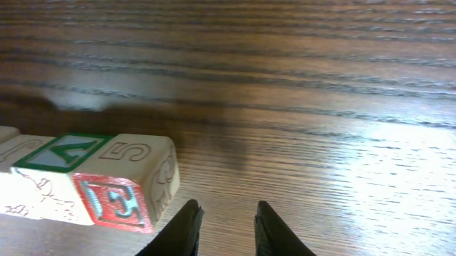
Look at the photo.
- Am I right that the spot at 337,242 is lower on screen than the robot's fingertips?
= yes
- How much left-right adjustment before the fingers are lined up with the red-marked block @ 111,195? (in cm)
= left by 4.4
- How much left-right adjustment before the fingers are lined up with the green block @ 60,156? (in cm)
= left by 7.1
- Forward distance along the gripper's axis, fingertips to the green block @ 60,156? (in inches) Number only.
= 0.5
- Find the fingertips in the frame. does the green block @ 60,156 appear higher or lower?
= higher
